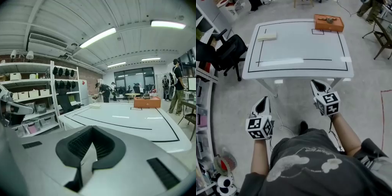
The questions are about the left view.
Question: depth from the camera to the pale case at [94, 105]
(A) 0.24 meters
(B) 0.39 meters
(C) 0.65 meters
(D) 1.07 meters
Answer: C

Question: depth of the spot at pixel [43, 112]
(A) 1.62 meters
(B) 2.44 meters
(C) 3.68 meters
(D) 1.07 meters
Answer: D

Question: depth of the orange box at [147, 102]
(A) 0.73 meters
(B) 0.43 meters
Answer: B

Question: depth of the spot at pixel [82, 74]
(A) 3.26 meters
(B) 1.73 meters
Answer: A

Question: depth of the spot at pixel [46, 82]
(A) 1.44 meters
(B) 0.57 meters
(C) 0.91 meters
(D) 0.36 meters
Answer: A

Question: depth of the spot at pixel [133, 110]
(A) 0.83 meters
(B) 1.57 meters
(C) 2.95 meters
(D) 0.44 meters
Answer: D

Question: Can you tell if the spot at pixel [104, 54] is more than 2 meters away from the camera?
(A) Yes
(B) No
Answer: A

